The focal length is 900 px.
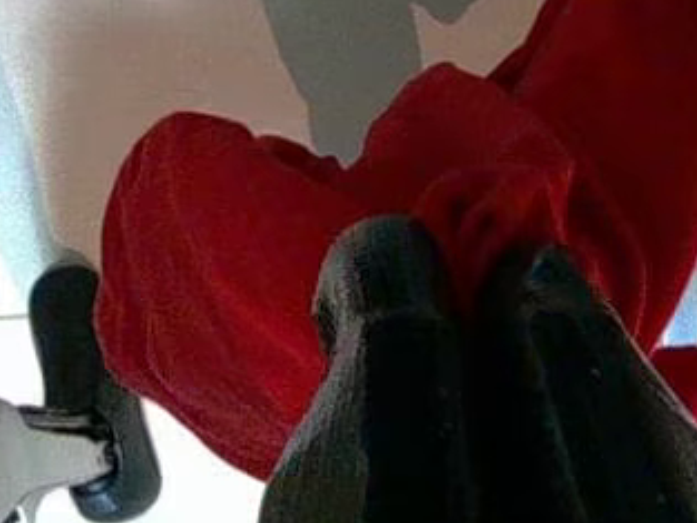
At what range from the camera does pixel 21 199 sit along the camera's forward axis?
2.139 feet

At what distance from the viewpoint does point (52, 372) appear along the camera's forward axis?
0.647 meters

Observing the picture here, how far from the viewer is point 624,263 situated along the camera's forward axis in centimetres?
13.9

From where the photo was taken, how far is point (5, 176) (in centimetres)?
65.1

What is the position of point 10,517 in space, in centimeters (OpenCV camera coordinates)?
(-17.7, 13.3, 48.3)

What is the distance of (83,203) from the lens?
2.111 ft

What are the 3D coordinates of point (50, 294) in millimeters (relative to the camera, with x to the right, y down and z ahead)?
(-212, 22, 647)

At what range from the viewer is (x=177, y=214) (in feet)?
0.567

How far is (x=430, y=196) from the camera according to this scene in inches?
3.86

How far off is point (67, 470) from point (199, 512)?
4.93 inches

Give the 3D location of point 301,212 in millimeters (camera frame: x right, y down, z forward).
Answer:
(-8, -9, 159)

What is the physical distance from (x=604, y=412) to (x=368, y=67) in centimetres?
53.7

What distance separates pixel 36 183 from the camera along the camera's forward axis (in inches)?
25.50

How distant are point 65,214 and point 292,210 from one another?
52.6 cm

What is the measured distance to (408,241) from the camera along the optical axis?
8.6 centimetres

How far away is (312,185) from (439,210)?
0.074m
